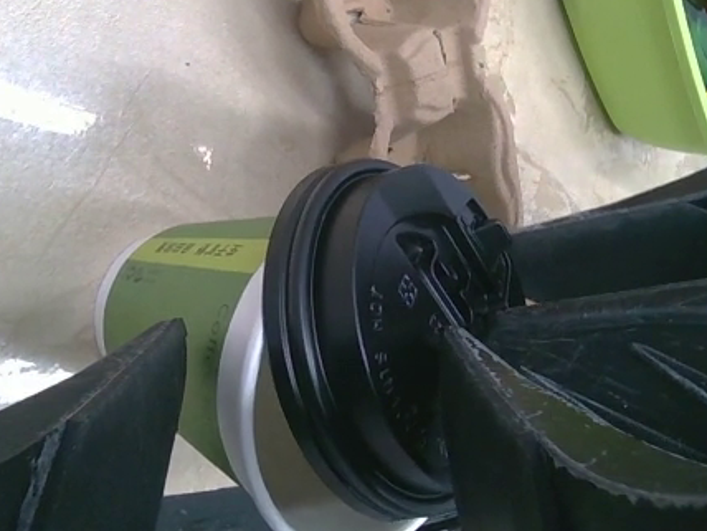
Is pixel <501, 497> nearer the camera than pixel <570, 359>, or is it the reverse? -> Pixel <501, 497>.
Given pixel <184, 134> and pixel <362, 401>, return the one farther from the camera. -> Pixel <184, 134>.
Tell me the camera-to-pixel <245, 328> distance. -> 5.3 in.
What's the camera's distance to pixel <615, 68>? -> 16.3 in.
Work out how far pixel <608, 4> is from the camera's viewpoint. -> 14.9 in.
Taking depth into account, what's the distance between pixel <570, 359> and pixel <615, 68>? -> 12.6 in.
